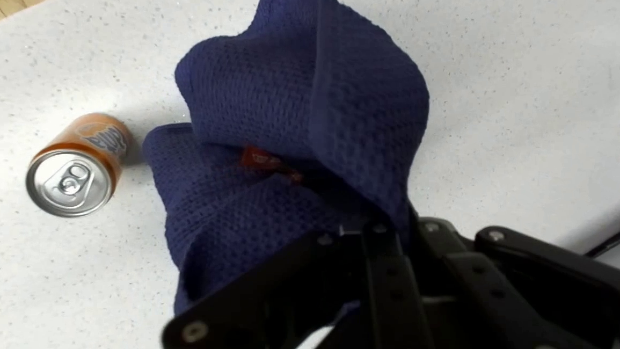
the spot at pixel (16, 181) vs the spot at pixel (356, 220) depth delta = 23.0cm.
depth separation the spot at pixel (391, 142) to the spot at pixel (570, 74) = 37.4cm.
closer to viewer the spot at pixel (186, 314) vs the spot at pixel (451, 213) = The spot at pixel (186, 314).
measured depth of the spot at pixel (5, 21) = 32.2cm.
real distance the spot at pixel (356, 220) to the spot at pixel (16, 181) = 37.0cm.
